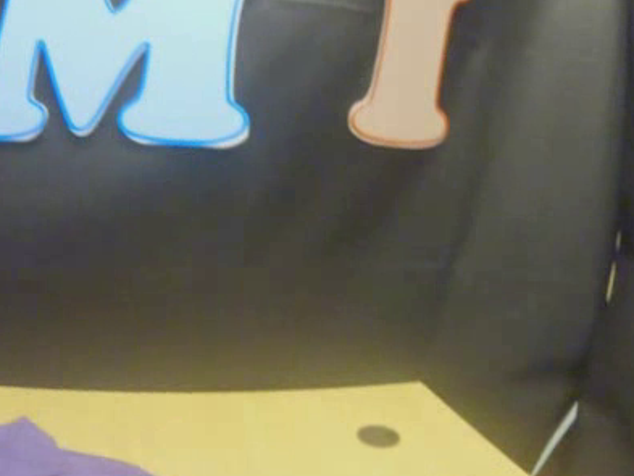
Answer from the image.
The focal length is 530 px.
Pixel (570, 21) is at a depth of 674 mm.
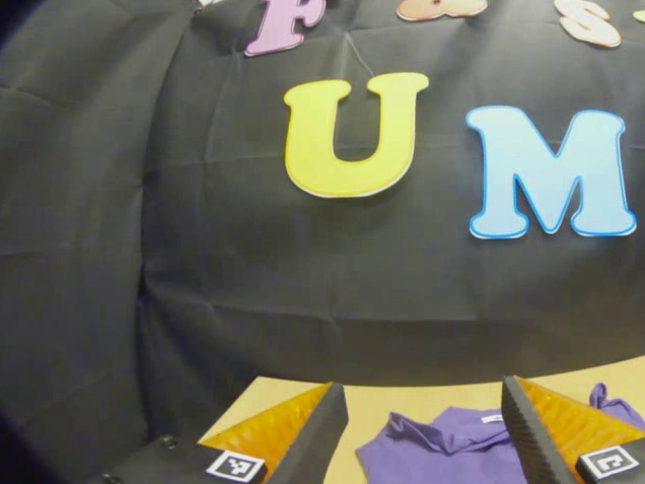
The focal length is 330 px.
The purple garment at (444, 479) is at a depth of 307 mm.
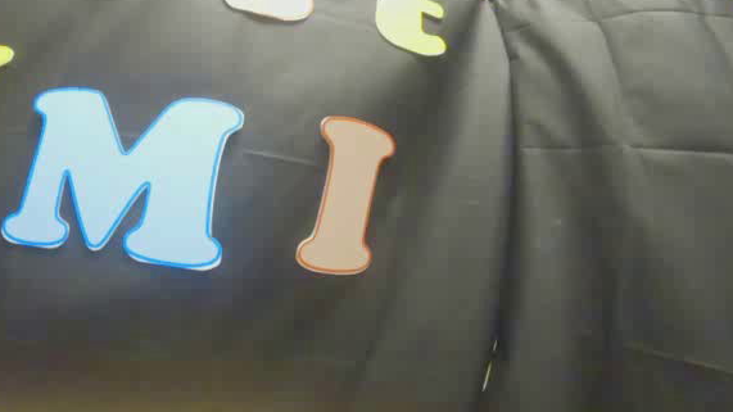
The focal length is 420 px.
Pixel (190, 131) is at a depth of 607 mm.
